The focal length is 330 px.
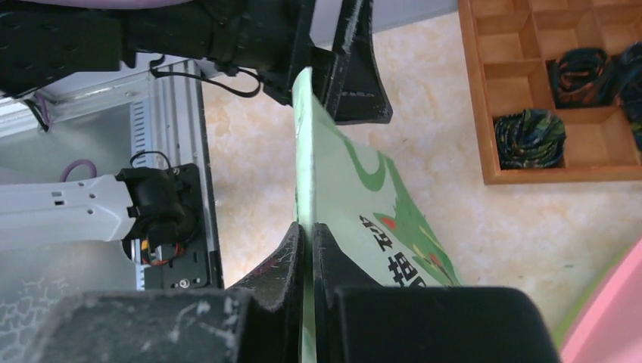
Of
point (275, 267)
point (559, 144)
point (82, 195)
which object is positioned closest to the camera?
point (275, 267)

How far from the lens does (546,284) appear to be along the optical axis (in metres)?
0.427

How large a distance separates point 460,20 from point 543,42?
13.3 cm

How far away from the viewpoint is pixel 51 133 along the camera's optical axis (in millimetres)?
602

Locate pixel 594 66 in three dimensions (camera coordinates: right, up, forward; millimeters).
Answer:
(366, 157, 432)

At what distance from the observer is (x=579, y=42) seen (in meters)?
0.506

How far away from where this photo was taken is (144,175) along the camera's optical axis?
0.399 m

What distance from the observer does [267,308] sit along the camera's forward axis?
0.142ft

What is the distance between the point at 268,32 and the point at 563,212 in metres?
0.457

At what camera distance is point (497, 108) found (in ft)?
1.644

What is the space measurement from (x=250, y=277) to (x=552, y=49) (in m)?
0.621

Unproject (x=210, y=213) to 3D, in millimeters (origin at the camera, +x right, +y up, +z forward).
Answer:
(-175, -47, 519)

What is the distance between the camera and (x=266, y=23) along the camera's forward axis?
22.5 cm

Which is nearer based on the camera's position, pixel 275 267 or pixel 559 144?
pixel 275 267

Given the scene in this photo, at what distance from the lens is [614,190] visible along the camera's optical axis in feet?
1.470

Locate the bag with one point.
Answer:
[363, 197]

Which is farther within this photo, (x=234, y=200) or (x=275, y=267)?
(x=234, y=200)

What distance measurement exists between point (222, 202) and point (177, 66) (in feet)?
0.945
